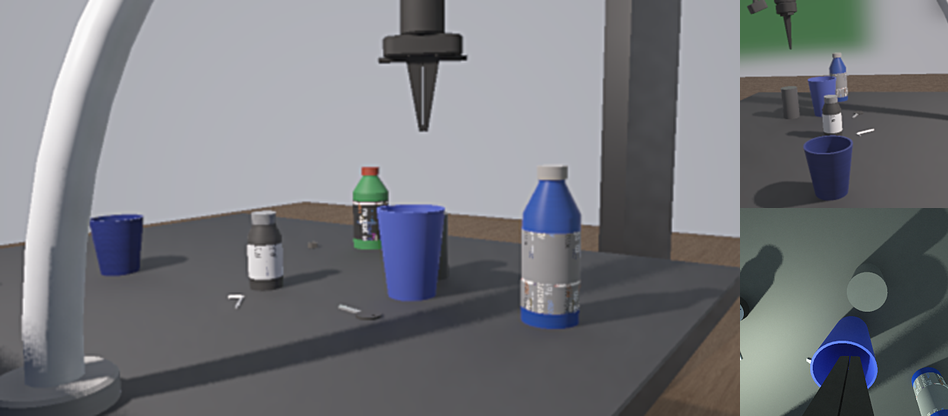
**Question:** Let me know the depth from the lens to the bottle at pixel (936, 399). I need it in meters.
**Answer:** 0.26 meters

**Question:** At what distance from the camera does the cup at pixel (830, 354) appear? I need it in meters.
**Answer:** 0.29 meters

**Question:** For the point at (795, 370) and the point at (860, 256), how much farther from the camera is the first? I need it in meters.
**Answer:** 0.09 meters

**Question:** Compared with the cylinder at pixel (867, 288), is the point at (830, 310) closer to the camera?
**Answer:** No

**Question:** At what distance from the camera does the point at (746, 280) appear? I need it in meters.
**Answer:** 0.32 meters

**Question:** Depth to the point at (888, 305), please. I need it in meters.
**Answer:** 0.30 meters

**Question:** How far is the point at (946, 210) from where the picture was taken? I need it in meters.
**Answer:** 0.24 meters

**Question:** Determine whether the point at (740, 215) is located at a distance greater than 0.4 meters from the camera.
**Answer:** No

